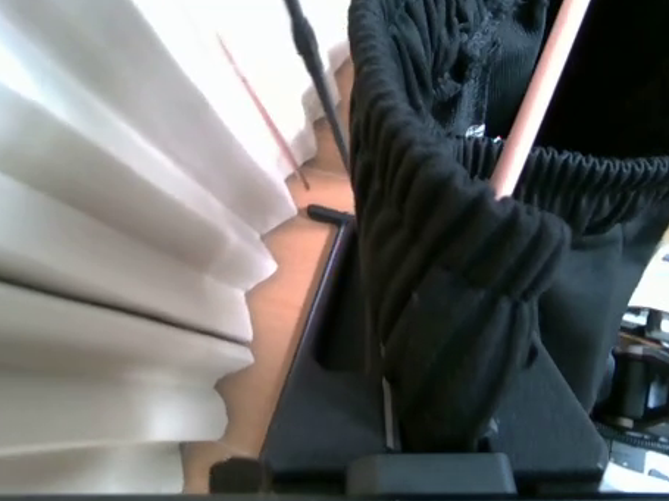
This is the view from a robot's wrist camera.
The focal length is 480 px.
What's the range from the camera to the surface at (238, 293)? 1280 mm
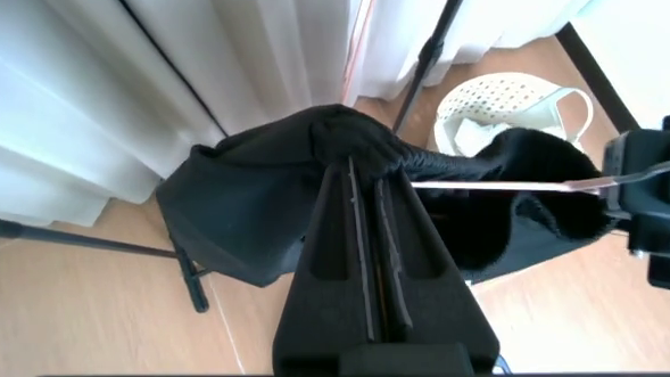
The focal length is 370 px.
What's the range from the camera to the surface at (504, 332)? 1235 mm
